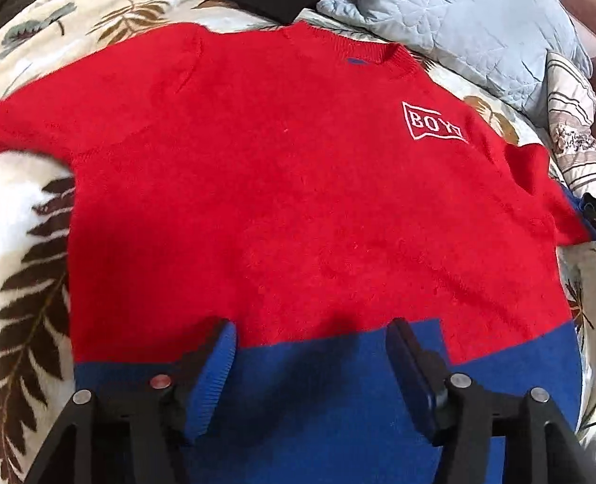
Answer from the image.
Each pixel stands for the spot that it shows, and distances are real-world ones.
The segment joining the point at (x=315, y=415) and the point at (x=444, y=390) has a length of 6.3 cm.
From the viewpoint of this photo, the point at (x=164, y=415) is 6.1 cm away.
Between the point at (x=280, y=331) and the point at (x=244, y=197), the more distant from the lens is the point at (x=244, y=197).
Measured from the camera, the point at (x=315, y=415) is 10.8 cm away.
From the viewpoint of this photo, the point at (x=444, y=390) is 6.6 cm away.
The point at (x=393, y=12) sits 28.9 cm from the camera.
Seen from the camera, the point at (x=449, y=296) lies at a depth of 16.1 cm.
